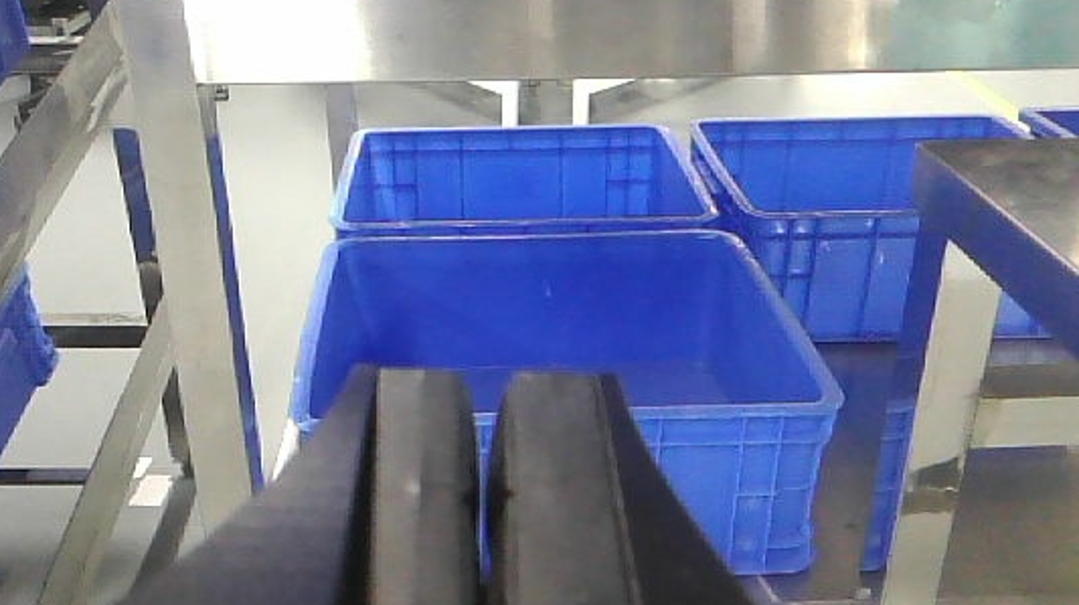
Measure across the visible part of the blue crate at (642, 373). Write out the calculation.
Physical size ≈ 46.8 cm
Edge pixels: (320, 268), (829, 435)
Size in the image = √((829 − 320)² + (435 − 268)²) = 536 px
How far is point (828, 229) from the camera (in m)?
1.118
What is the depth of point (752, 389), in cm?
94.3
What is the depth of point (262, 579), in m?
0.075
